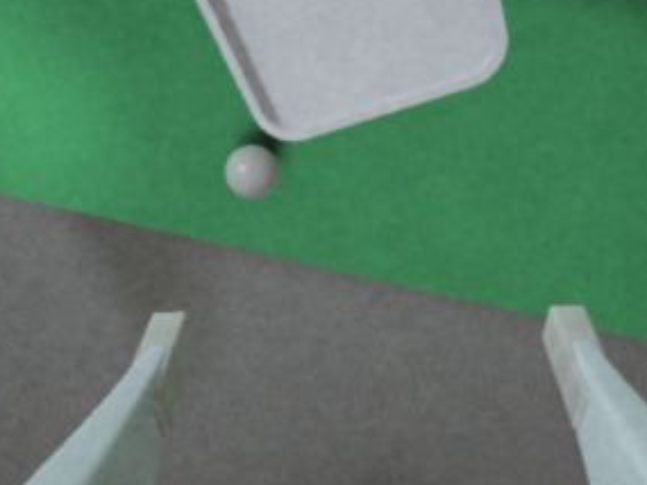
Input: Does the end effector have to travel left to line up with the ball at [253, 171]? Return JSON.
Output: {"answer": true}
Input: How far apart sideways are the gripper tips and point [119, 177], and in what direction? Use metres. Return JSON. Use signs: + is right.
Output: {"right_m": -0.210}
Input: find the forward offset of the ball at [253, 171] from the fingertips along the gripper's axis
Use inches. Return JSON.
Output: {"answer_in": 10.3}
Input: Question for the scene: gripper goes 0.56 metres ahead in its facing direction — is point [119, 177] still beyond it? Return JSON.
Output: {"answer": false}
